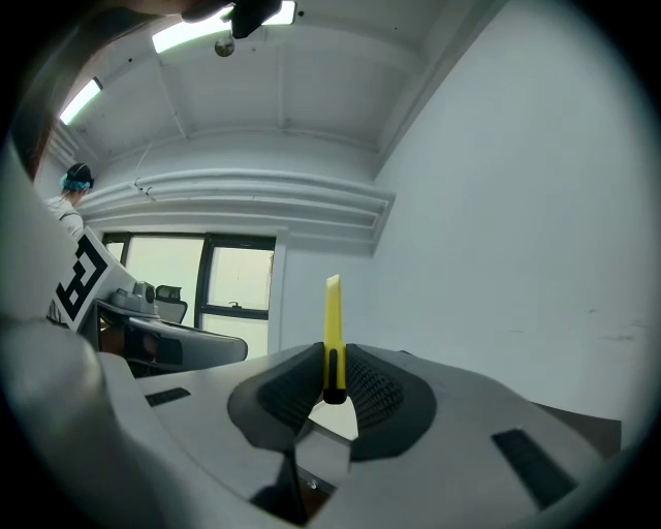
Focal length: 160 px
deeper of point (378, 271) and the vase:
Can't see any vase.
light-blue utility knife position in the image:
Not visible.
utility knife (x, y):
(333, 310)
